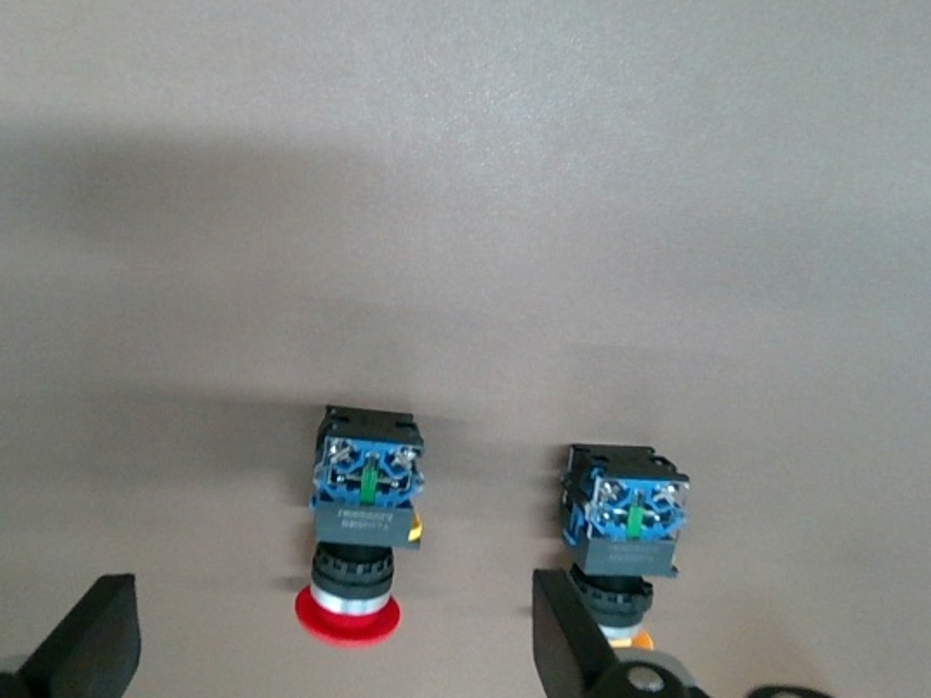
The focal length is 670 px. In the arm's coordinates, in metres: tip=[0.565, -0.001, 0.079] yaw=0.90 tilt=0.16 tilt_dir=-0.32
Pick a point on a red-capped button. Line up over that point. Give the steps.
Red-capped button: at (360, 549)
Going straight down, the gripper lands at: (333, 476)
Error right in the picture ≈ 0.009 m
Error up in the picture ≈ -0.030 m
Picture right, in the arm's axes = (cos(yaw), sin(yaw)) = (cos(0.90), sin(0.90)) = (0.622, 0.783)
Picture up, in the arm's axes = (-sin(yaw), cos(yaw)) = (-0.783, 0.622)
Move = error right × picture right + error up × picture up = 0.009 × (0.622, 0.783) + (-0.030) × (-0.783, 0.622) = (0.029, -0.012) m
New position = tip + move = (0.565, -0.001) + (0.029, -0.012) = (0.594, -0.013) m
Distance to move = √(0.029² + (-0.012)²) = 0.031 m
Already lined up (within 0.02 m)? 0.031 ≥ 0.02, so no
